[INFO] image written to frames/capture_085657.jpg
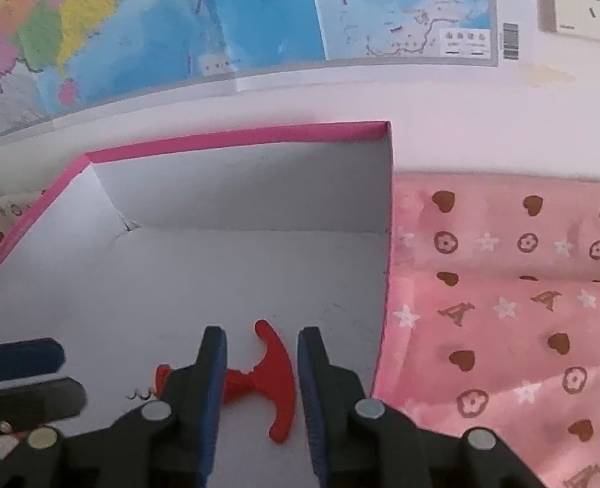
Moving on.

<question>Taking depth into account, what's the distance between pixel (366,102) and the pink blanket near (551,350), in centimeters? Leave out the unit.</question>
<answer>23.1</answer>
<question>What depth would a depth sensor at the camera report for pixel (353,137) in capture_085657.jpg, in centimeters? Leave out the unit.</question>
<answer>25.6</answer>
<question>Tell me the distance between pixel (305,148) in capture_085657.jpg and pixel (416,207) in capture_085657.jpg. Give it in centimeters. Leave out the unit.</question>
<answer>10.3</answer>
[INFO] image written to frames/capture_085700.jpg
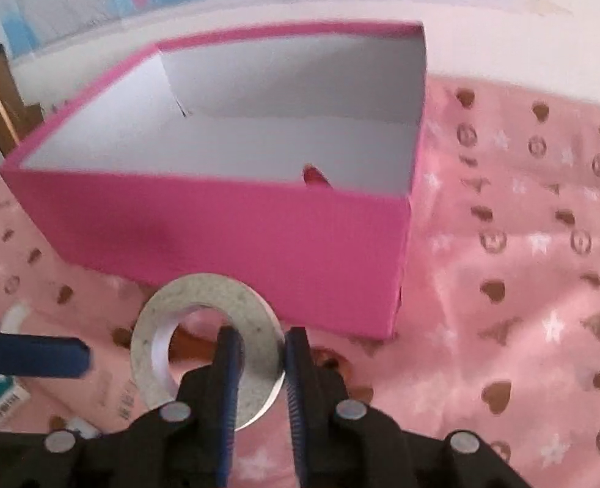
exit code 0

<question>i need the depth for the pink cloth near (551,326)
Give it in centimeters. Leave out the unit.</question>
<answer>18.7</answer>
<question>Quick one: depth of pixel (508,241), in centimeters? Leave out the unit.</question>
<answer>23.7</answer>
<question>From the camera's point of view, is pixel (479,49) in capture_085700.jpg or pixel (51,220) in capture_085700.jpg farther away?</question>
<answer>pixel (479,49) in capture_085700.jpg</answer>
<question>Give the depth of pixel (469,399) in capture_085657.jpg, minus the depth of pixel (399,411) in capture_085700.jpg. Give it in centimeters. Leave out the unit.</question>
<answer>3.0</answer>
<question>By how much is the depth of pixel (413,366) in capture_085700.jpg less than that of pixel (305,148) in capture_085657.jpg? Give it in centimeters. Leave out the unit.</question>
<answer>8.8</answer>
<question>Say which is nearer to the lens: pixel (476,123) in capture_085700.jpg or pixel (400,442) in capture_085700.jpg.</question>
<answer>pixel (400,442) in capture_085700.jpg</answer>
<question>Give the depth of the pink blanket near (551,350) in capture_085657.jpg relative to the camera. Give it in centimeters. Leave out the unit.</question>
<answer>21.3</answer>
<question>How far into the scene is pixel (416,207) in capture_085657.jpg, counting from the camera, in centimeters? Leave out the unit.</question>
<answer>29.7</answer>
